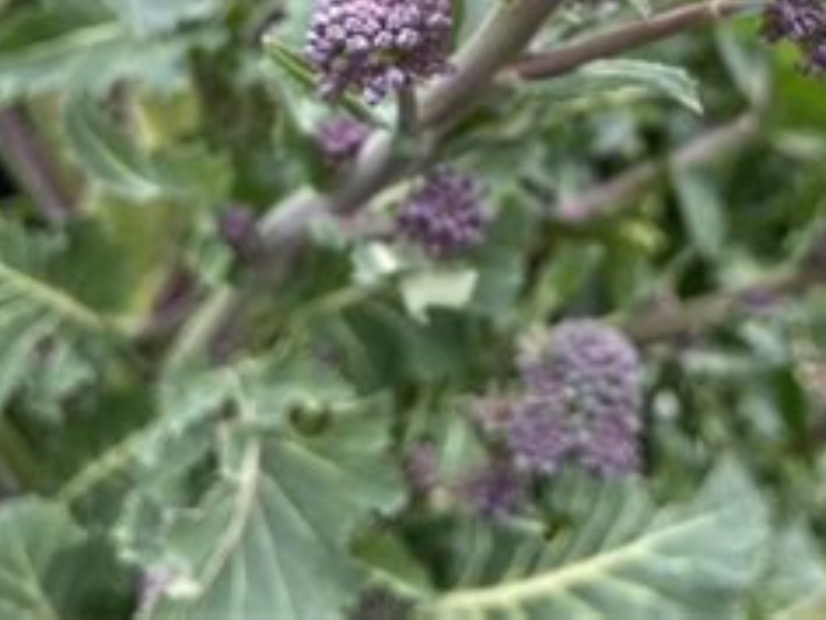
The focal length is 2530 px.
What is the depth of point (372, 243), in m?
0.53
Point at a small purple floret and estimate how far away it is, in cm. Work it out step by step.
Location: (579, 404)
Edge pixels: (547, 474), (607, 327)
Size in pixels = √((607 − 547)² + (474 − 327)²) = 159 px
Physical size ≈ 3.4 cm
Distance from the camera = focal length × physical size / size in pixels = 2530 × 3.4 / 159 = 54.1 cm
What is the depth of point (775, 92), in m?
0.63
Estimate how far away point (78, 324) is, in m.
0.59
